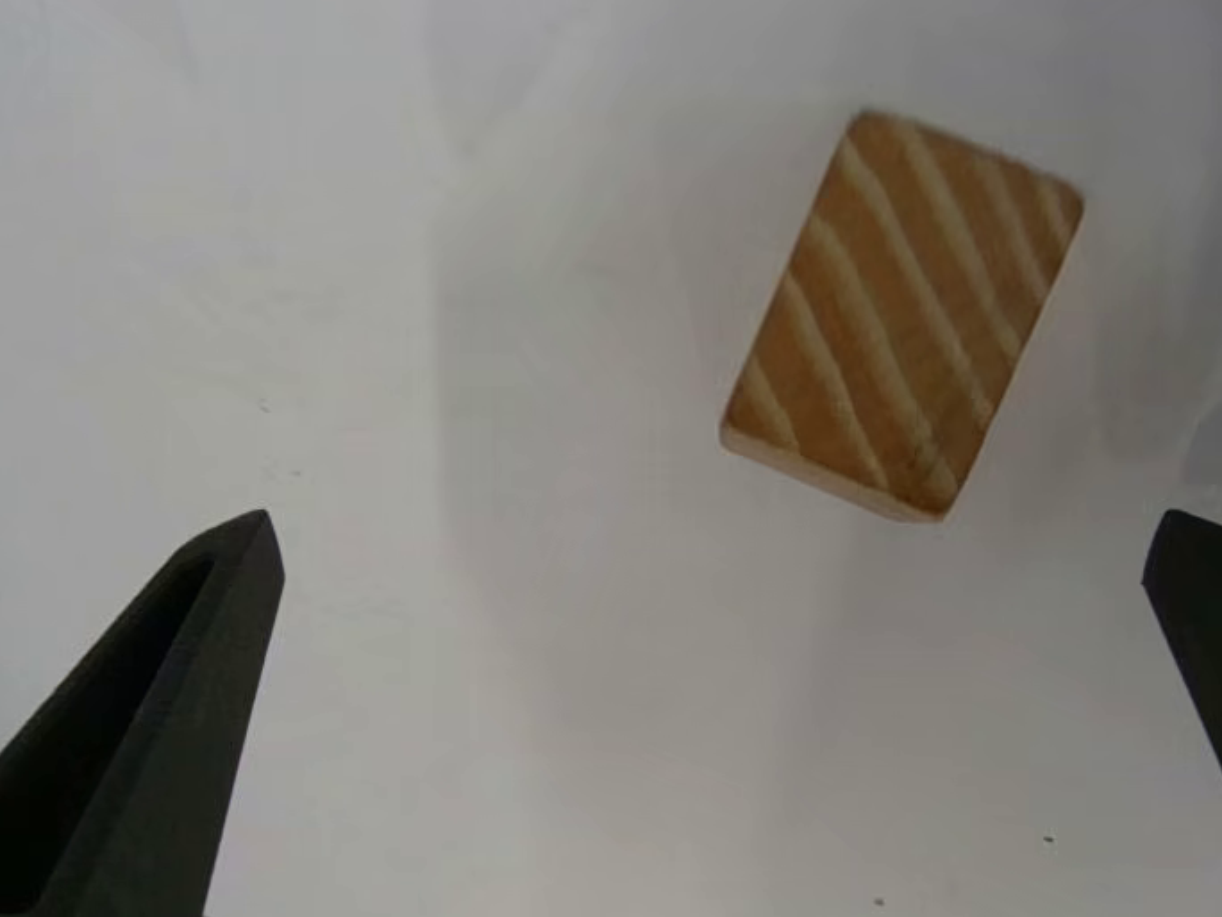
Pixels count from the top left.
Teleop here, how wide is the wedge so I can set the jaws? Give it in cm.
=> I'd estimate 2.5cm.
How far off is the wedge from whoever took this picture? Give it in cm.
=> 11.6cm, roughly.
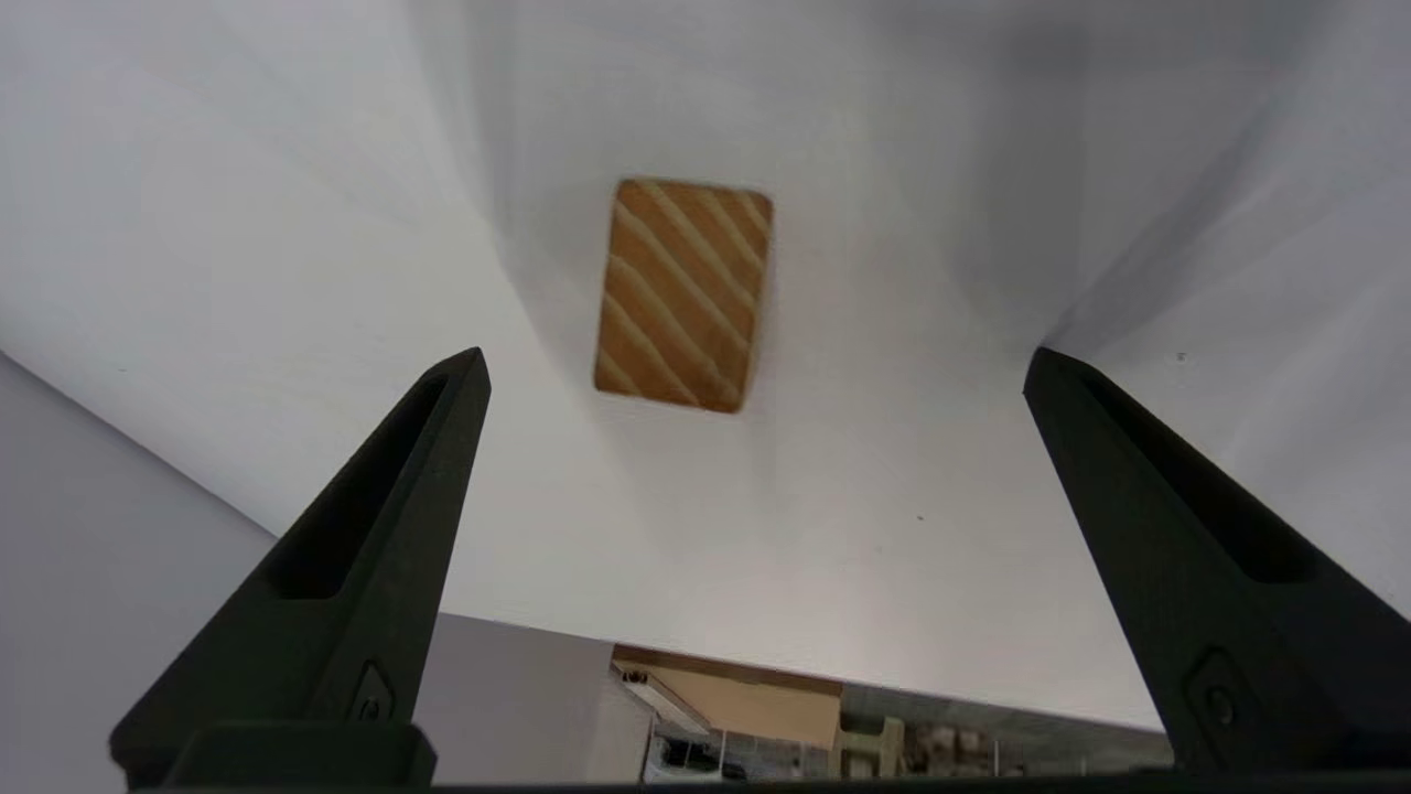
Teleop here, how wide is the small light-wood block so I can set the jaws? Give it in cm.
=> I'd estimate 2.6cm.
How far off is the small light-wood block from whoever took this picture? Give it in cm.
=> 11.5cm, roughly.
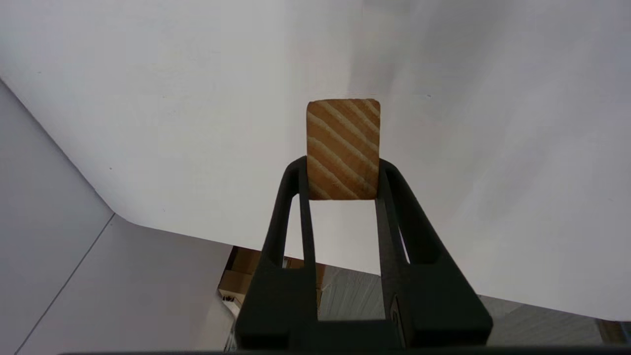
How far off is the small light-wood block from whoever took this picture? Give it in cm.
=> 10.9cm, roughly.
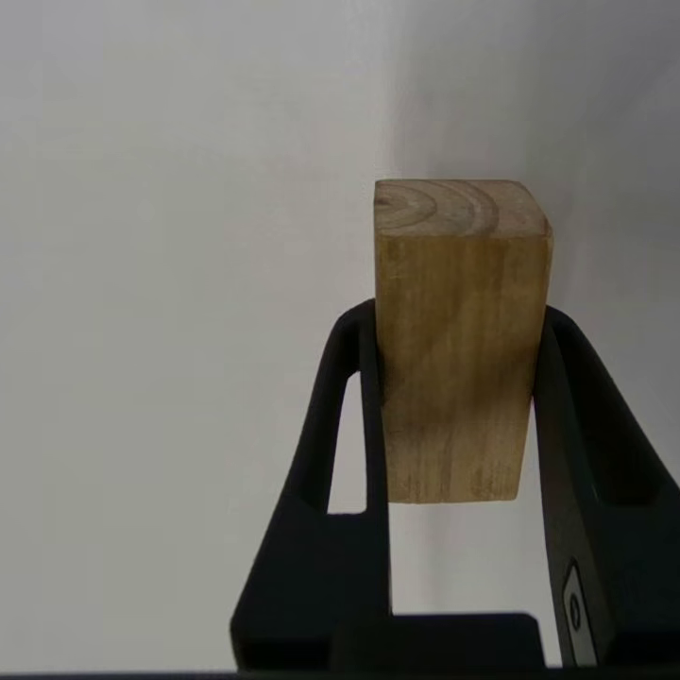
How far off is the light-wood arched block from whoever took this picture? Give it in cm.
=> 10.8cm, roughly.
